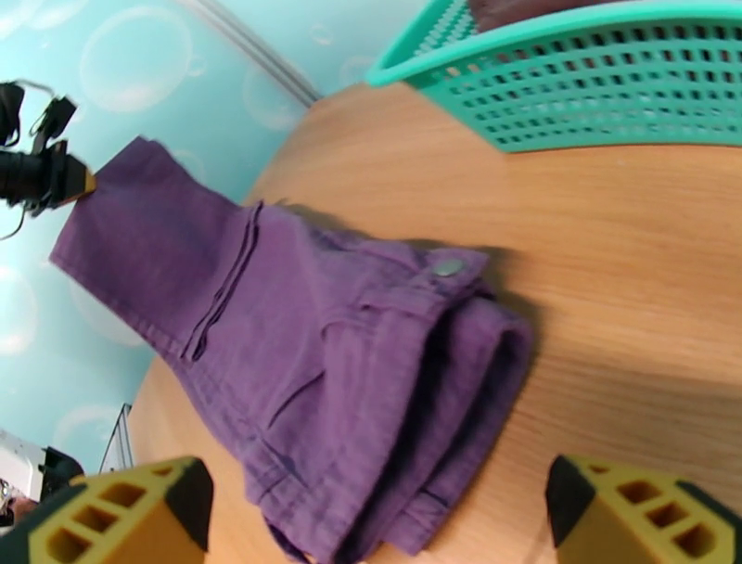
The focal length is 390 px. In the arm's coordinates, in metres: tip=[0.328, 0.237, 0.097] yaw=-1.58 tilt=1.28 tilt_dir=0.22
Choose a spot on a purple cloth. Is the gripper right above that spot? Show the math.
Purple cloth: pixel (353, 365)
Going straight down, the gripper lands at: (504, 511)
Gap right in the image ≈ -0.051 m
Gap up in the image ≈ 0.076 m
Image right, in the arm's axes = (cos(yaw), sin(yaw)) = (cos(-1.58), sin(-1.58)) = (-0.009, -1.000)
Image up, in the arm's axes = (-sin(yaw), cos(yaw)) = (1.000, -0.009)
Move = gap right × image right + gap up × image up = -0.051 × (-0.009, -1.000) + 0.076 × (1.000, -0.009) = (0.076, 0.050) m
Target = tip + move = (0.328, 0.237) + (0.076, 0.050) = (0.404, 0.287) m
Distance to move = √(0.076² + 0.050²) = 0.091 m
Lined up (within 0.02 m)? 0.091 ≥ 0.02, so no
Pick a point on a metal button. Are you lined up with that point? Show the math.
Metal button: pixel (449, 267)
Going straight down, the gripper lands at: (504, 511)
Gap right in the image ≈ 0.005 m (measured in the arm's xy plane; from this camera angle, the point appears left of the landing spot)
Gap up in the image ≈ 0.111 m
Image right, in the arm's axes = (cos(yaw), sin(yaw)) = (cos(-1.58), sin(-1.58)) = (-0.009, -1.000)
Image up, in the arm's axes = (-sin(yaw), cos(yaw)) = (1.000, -0.009)
Move = gap right × image right + gap up × image up = 0.005 × (-0.009, -1.000) + 0.111 × (1.000, -0.009) = (0.111, -0.006) m
Target = tip + move = (0.328, 0.237) + (0.111, -0.006) = (0.439, 0.231) m
Distance to move = √(0.111² + (-0.006)²) = 0.111 m
Lined up (within 0.02 m)? 0.111 ≥ 0.02, so no
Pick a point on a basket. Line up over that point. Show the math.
Basket: pixel (647, 71)
Going straight down, the gripper lands at: (504, 511)
Gap right in the image ≈ 0.143 m
Gap up in the image ≈ 0.132 m
Image right, in the arm's axes = (cos(yaw), sin(yaw)) = (cos(-1.58), sin(-1.58)) = (-0.009, -1.000)
Image up, in the arm's axes = (-sin(yaw), cos(yaw)) = (1.000, -0.009)
Move = gap right × image right + gap up × image up = 0.143 × (-0.009, -1.000) + 0.132 × (1.000, -0.009) = (0.131, -0.144) m
Target = tip + move = (0.328, 0.237) + (0.131, -0.144) = (0.459, 0.093) m
Distance to move = √(0.131² + (-0.144)²) = 0.195 m
Lined up before the move (within 0.02 m)? 0.195 ≥ 0.02, so no
